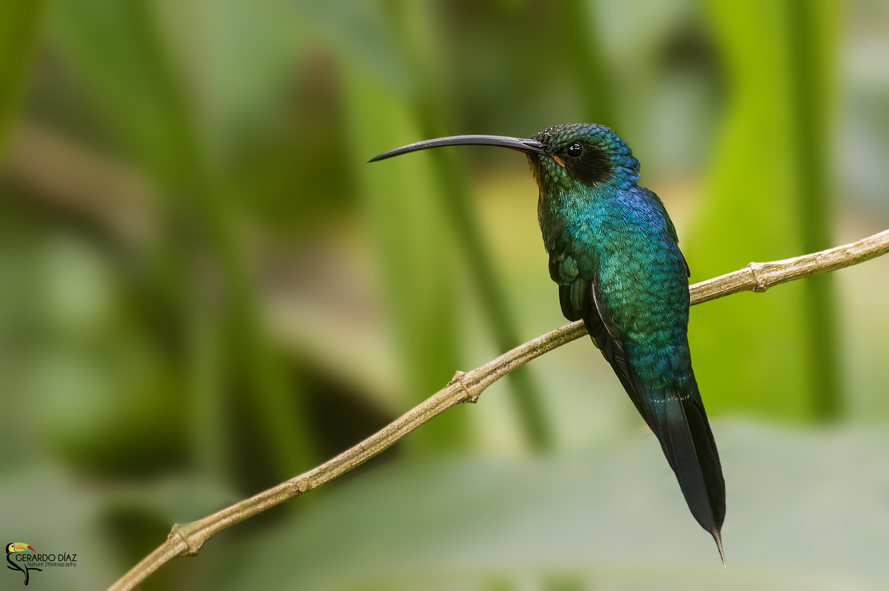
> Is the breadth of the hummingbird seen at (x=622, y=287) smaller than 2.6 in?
Yes
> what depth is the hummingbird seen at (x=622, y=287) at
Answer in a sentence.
The hummingbird seen at (x=622, y=287) sits 11.3 in from the camera.
